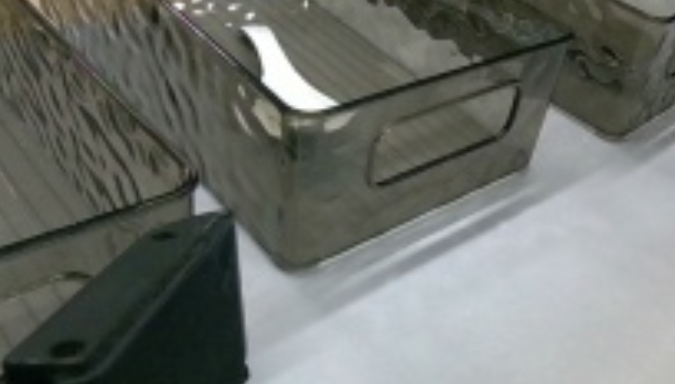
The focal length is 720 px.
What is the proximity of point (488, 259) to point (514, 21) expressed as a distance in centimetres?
12.0

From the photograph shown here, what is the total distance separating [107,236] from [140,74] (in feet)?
0.524

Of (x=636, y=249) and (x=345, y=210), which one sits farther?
(x=636, y=249)

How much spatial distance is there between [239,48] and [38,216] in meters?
0.165

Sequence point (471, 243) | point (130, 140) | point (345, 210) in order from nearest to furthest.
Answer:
point (130, 140) → point (345, 210) → point (471, 243)

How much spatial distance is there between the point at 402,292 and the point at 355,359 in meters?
0.038

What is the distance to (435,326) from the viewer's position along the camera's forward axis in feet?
0.909

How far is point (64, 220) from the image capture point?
0.303 meters

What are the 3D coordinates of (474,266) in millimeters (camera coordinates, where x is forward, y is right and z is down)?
(305, 60, 32)

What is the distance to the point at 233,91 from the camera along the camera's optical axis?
0.272 metres

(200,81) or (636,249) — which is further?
(636,249)

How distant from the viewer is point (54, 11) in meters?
0.415

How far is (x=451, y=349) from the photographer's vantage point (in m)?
0.269

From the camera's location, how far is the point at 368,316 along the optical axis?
0.279 m

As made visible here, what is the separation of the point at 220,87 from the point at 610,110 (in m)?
0.218

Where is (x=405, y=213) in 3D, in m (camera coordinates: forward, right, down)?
(0.313, 0.030, 0.009)

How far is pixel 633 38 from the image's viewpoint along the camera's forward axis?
13.93 inches

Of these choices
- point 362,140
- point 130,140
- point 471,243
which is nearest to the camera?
point 130,140

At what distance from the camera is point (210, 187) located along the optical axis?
0.322 meters

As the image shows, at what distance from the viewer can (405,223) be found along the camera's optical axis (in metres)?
0.318

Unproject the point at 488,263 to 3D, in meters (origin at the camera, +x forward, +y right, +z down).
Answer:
(0.306, 0.066, 0.031)

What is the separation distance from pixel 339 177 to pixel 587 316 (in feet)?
0.387

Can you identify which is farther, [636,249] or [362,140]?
[636,249]
